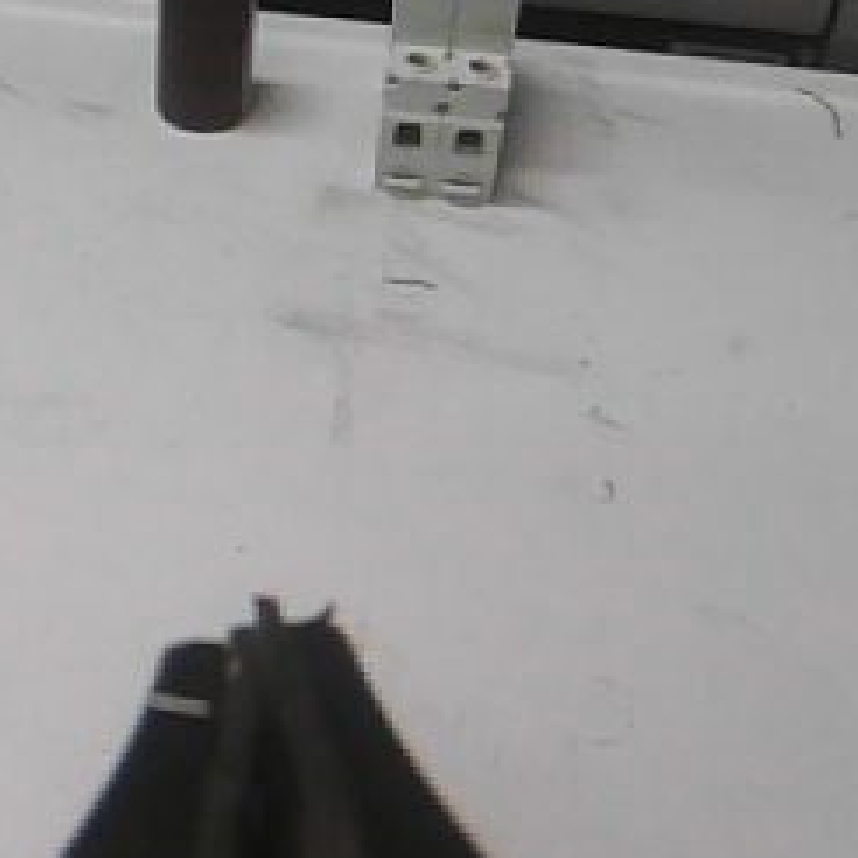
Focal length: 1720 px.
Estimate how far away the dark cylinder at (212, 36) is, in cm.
51.0
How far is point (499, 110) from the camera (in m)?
0.486
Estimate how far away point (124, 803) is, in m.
0.090
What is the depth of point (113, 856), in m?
0.085
